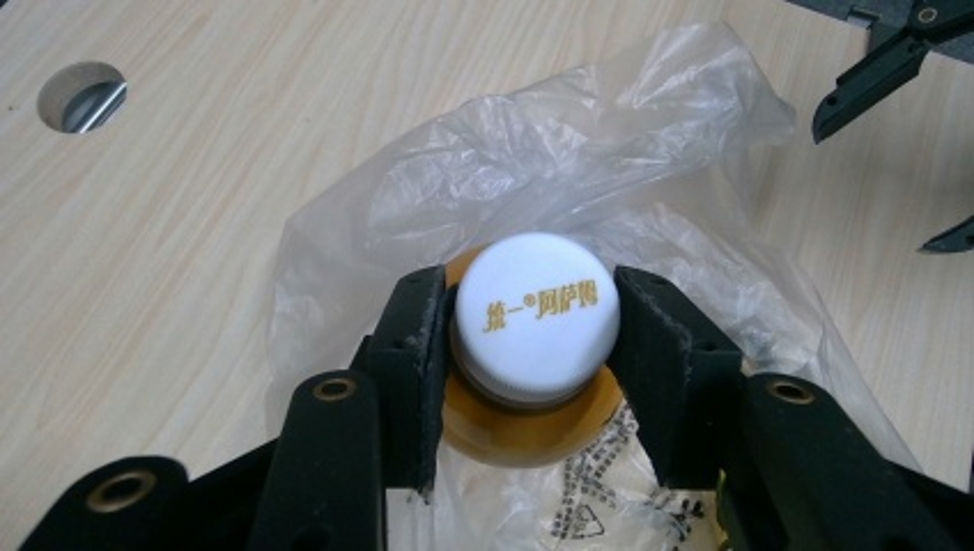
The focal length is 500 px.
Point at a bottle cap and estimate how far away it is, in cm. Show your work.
Location: (536, 315)
Opposite edges: (537, 235), (537, 405)
Size in the image = 405 - 235 = 170 px
True size ≈ 3.2 cm
Distance from the camera = focal length × true size / size in the image = 500 × 3.2 / 170 = 9.4 cm
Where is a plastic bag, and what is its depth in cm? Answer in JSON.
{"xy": [596, 157], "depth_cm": 23.9}
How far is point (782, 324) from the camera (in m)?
0.211
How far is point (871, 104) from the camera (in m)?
0.188
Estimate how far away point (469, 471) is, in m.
0.230
